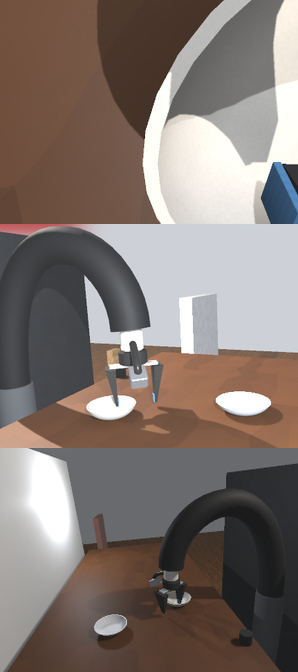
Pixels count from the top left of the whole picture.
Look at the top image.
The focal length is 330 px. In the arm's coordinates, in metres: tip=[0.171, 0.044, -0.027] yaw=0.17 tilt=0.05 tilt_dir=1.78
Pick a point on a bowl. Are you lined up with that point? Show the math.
Bowl: pixel (283, 99)
Going straight down, the gripper lands at: (128, 146)
Gap right in the image: about 0.037 m
Gap up in the image: about 0.019 m
Image right, in the arm's axes = (cos(yaw), sin(yaw)) = (cos(0.17), sin(0.17)) = (0.986, 0.169)
Image up, in the arm's axes = (-sin(yaw), cos(yaw)) = (-0.169, 0.986)
Move = gap right * image right + gap up * image up = 0.037 * (0.986, 0.169) + 0.019 * (-0.169, 0.986) = (0.033, 0.025) m
Goal = tip + move = (0.171, 0.044) + (0.033, 0.025) = (0.204, 0.069) m
Distance to move = sqrt(0.033^2 + 0.025^2) = 0.041 m
Lined up (within 0.02 m)? 0.041 >= 0.02, so no
